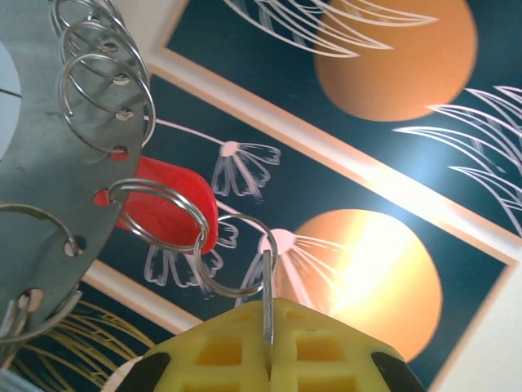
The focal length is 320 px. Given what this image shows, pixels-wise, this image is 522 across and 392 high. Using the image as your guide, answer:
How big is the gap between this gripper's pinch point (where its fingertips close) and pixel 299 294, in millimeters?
425

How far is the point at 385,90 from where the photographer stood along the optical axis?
471mm

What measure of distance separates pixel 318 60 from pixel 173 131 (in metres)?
0.245

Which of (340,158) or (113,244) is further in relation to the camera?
(113,244)

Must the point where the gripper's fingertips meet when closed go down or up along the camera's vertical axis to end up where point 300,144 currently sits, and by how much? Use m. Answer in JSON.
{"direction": "up", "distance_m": 0.118}

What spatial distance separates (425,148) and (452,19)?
7.36 inches

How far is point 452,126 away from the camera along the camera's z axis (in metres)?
0.465

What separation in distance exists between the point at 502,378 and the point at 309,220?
377mm

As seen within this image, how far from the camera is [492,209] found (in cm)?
46.7

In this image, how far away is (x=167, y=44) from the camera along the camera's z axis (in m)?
0.493

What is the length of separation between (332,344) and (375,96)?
0.468 meters

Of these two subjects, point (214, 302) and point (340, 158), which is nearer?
point (340, 158)

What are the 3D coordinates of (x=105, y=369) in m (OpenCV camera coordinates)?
(-0.261, 0.285, 0.536)

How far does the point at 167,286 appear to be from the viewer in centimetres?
51.9

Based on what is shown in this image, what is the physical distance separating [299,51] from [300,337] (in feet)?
1.584

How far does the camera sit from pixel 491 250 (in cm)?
47.0

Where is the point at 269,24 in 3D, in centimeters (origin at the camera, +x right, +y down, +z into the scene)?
(1.3, -26.3, 48.1)

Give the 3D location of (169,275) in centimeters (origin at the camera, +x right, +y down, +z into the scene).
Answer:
(-14.7, 12.2, 51.8)

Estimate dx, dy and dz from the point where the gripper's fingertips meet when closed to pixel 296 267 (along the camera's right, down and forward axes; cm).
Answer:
(5.3, 7.0, 40.4)

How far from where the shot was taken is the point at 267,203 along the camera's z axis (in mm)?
498

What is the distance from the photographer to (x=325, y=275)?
0.494 metres

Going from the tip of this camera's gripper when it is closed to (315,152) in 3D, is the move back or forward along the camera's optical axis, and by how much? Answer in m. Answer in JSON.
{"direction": "forward", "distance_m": 0.394}

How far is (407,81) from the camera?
1.533 feet

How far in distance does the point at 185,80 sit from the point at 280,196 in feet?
0.759
